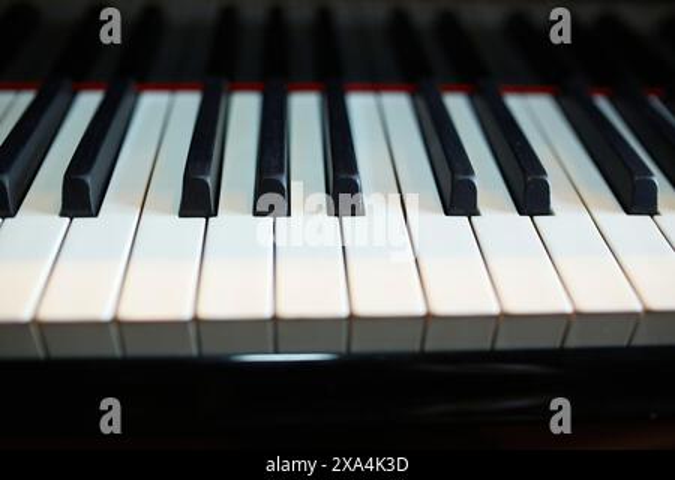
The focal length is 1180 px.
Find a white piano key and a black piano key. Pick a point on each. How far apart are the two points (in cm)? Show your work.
White piano key: pixel (101, 246), depth ≈ 41.6 cm
Black piano key: pixel (98, 152), depth ≈ 45.4 cm
Gap across the image ≈ 3.7 cm
Depth gap = 45.4 − 41.6 = 3.8 cm
Total distance = √(gap across the image² + depth gap²) = √(3.7² + 3.8²) = 5.3 cm
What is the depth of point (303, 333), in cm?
39.4
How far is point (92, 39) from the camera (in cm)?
50.4
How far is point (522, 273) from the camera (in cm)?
41.0
